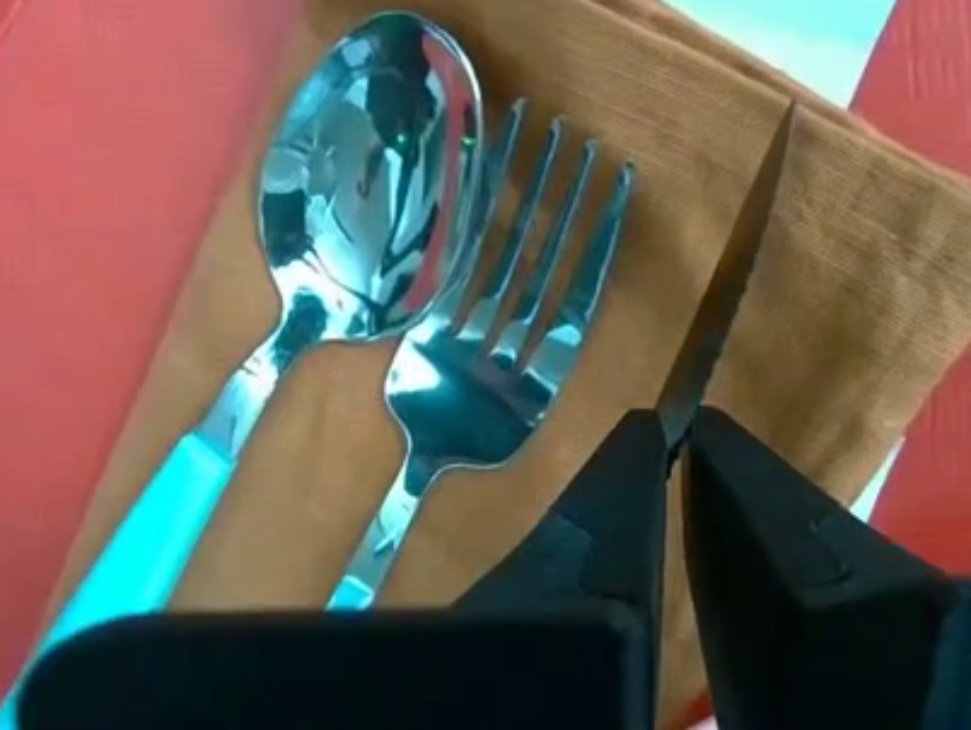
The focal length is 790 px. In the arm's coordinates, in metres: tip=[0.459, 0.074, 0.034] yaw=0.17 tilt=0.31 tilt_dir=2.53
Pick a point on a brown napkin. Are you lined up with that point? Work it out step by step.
Brown napkin: at (638, 315)
Spot straight below the gripper: (687, 385)
Error right in the picture ≈ -0.007 m
Error up in the picture ≈ 0.014 m
Picture right, in the arm's axes = (cos(yaw), sin(yaw)) = (cos(0.17), sin(0.17)) = (0.986, 0.169)
Picture up, in the arm's axes = (-sin(yaw), cos(yaw)) = (-0.169, 0.986)
Move = error right × picture right + error up × picture up = -0.007 × (0.986, 0.169) + 0.014 × (-0.169, 0.986) = (-0.009, 0.013) m
New position = tip + move = (0.459, 0.074) + (-0.009, 0.013) = (0.450, 0.087) m
Length of the move = √((-0.009)² + 0.013²) = 0.016 m
Lined up (within 0.02 m)? 0.016 < 0.02, so yes
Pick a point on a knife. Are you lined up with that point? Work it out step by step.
Knife: at (730, 279)
Spot straight below the gripper: (687, 385)
Error right in the picture ≈ 0.008 m
Error up in the picture ≈ 0.021 m
Picture right, in the arm's axes = (cos(yaw), sin(yaw)) = (cos(0.17), sin(0.17)) = (0.986, 0.169)
Picture up, in the arm's axes = (-sin(yaw), cos(yaw)) = (-0.169, 0.986)
Move = error right × picture right + error up × picture up = 0.008 × (0.986, 0.169) + 0.021 × (-0.169, 0.986) = (0.004, 0.022) m
New position = tip + move = (0.459, 0.074) + (0.004, 0.022) = (0.463, 0.096) m
Length of the move = √(0.004² + 0.022²) = 0.022 m
Lined up (within 0.02 m)? 0.022 ≥ 0.02, so no
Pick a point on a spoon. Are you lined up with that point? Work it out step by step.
Spoon: at (346, 134)
Spot straight below the gripper: (687, 385)
Error right in the picture ≈ -0.055 m
Error up in the picture ≈ 0.043 m
Picture right, in the arm's axes = (cos(yaw), sin(yaw)) = (cos(0.17), sin(0.17)) = (0.986, 0.169)
Picture up, in the arm's axes = (-sin(yaw), cos(yaw)) = (-0.169, 0.986)
Move = error right × picture right + error up × picture up = -0.055 × (0.986, 0.169) + 0.043 × (-0.169, 0.986) = (-0.061, 0.033) m
New position = tip + move = (0.459, 0.074) + (-0.061, 0.033) = (0.398, 0.107) m
Length of the move = √((-0.061)² + 0.033²) = 0.069 m
Lined up (within 0.02 m)? 0.069 ≥ 0.02, so no
